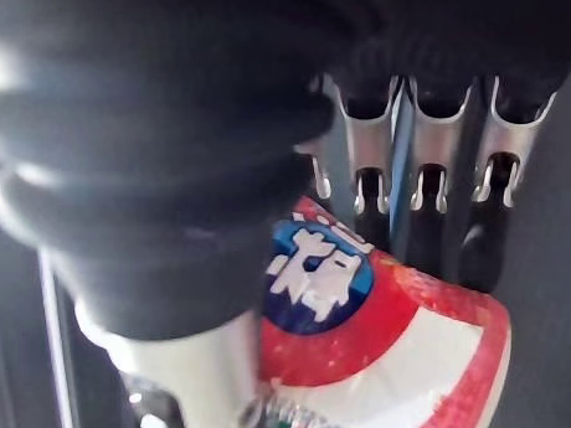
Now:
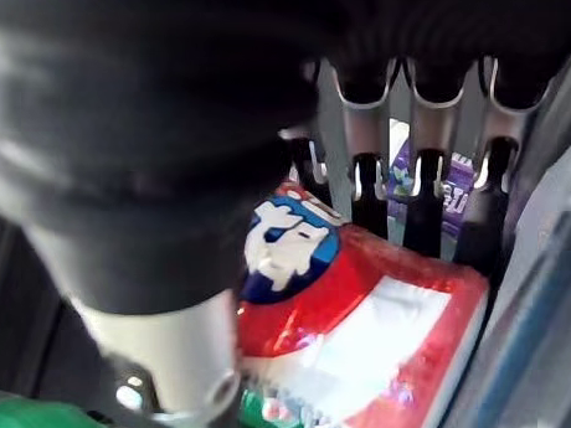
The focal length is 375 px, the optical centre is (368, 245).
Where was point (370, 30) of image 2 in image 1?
on the gripper
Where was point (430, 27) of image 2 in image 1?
on the gripper
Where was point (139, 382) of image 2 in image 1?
on the gripper
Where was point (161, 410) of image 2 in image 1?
on the gripper
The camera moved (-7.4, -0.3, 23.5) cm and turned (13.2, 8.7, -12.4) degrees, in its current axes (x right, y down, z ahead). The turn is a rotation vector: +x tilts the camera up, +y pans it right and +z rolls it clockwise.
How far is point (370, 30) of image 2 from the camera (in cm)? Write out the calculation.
Same point in image 1: it moves with the camera, so can't triangulate
Depth by eye ≈ 6.3 cm
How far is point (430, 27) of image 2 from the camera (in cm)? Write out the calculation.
Same point in image 1: it moves with the camera, so can't triangulate
Depth by eye ≈ 6.6 cm
